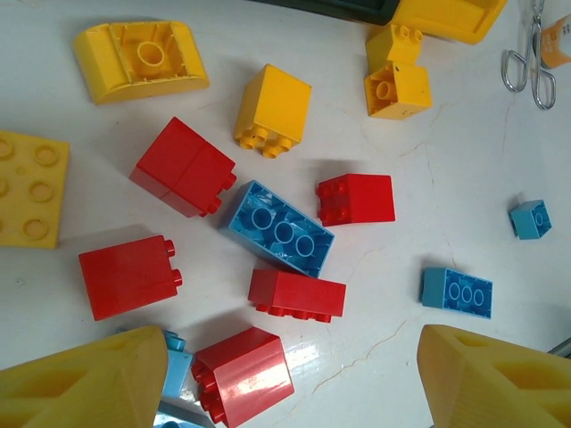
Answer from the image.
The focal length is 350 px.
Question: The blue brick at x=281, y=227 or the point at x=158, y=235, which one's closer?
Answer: The point at x=158, y=235 is the nearer one.

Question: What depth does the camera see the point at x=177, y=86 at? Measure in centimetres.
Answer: Its depth is about 19.1 cm.

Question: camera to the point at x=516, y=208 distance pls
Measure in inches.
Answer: Somewhere near 14.6 in.

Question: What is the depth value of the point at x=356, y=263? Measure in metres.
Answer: Roughly 0.256 m from the viewpoint.

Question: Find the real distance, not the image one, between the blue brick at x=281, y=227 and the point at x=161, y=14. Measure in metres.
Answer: Looks like 0.144 m.

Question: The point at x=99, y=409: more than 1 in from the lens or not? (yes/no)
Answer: Yes.

